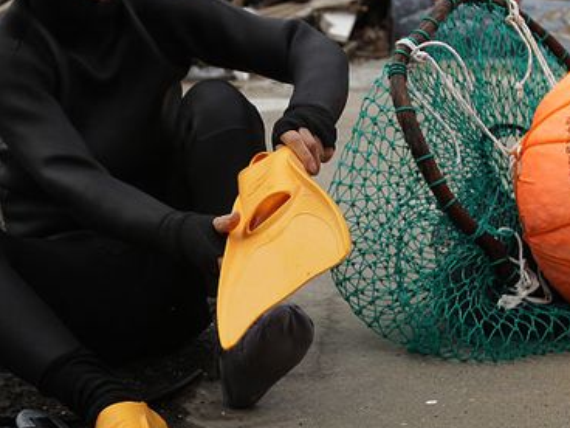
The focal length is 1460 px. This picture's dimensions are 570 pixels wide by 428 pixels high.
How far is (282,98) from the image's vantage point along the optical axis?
1041 centimetres

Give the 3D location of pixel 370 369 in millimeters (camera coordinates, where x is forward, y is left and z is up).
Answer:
(3875, -227, -410)

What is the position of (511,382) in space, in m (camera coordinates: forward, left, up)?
(3.68, -0.57, -0.42)

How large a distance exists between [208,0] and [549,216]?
41.7 inches

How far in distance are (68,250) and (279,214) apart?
0.74 meters

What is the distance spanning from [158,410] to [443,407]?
0.69 meters

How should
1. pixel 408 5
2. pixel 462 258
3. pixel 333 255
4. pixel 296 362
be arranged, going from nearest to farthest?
pixel 333 255 < pixel 296 362 < pixel 462 258 < pixel 408 5

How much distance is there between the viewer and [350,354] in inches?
160

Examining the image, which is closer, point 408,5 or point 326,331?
point 326,331

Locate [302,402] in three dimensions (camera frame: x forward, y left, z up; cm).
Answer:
(362, -4, -46)

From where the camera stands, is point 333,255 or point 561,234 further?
point 561,234

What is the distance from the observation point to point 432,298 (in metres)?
4.09

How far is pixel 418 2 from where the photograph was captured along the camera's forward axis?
12.8 m

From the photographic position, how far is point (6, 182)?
3.60 m

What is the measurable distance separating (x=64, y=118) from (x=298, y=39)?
60 centimetres

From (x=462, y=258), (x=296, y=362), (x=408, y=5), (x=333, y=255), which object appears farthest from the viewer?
(x=408, y=5)

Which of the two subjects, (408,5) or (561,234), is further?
(408,5)

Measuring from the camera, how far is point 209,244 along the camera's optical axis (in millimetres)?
3010

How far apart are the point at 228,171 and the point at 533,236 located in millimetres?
944

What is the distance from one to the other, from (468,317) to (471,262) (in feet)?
0.51

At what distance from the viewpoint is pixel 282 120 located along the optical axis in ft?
10.6

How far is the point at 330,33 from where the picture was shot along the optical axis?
1252 centimetres

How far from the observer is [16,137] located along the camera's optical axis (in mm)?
3286
